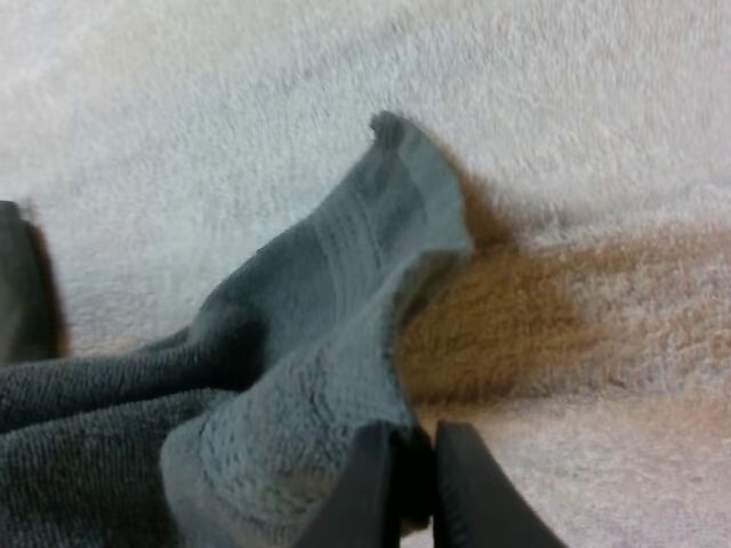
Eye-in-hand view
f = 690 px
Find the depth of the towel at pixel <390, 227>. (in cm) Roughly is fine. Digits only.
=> 35
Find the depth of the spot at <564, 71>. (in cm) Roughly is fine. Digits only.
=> 30
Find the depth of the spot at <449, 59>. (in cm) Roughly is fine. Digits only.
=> 33
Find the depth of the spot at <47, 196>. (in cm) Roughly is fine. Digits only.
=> 48
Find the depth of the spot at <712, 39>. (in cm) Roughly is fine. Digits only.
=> 27
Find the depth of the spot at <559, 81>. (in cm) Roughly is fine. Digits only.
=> 30
